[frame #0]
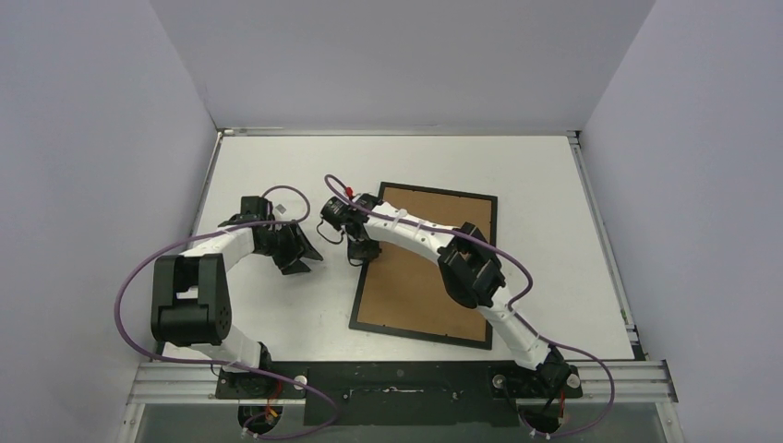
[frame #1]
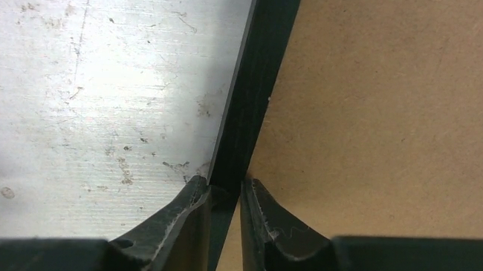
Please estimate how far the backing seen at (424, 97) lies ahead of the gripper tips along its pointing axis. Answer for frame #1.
roughly 2.2 cm

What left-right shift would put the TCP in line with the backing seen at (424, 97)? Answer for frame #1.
right: 8.7 cm

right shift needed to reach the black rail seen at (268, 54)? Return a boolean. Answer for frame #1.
true

